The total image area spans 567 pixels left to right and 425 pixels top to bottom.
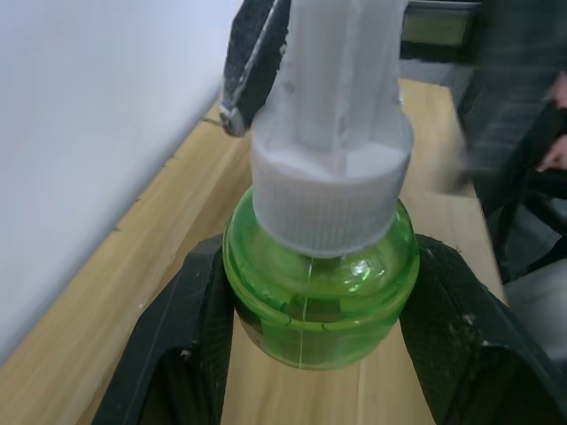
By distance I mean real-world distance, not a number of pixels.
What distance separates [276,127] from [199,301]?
3.3cm

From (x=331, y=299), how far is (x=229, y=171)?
26.1 centimetres

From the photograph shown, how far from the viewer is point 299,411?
17.6cm

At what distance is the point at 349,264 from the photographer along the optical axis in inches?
2.47

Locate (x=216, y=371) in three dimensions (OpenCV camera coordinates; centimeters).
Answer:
(-1.2, 3.0, 6.4)

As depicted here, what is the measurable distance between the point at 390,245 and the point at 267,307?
0.026 m

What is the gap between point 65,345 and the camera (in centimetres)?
19.2

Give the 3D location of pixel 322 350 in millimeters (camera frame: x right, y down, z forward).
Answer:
(8, 28, 71)

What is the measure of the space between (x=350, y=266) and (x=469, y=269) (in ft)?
0.089

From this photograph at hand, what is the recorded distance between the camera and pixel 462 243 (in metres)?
0.278

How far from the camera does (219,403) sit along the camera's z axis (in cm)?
6.7

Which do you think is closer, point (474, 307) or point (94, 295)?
point (474, 307)

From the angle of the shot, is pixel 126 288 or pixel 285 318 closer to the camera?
pixel 285 318

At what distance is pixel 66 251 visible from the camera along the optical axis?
0.803 feet

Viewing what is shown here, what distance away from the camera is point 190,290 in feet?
0.215

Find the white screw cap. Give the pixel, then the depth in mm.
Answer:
(332, 169), 53 mm

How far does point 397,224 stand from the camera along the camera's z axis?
0.071 m

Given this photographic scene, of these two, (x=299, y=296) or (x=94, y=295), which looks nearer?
(x=299, y=296)
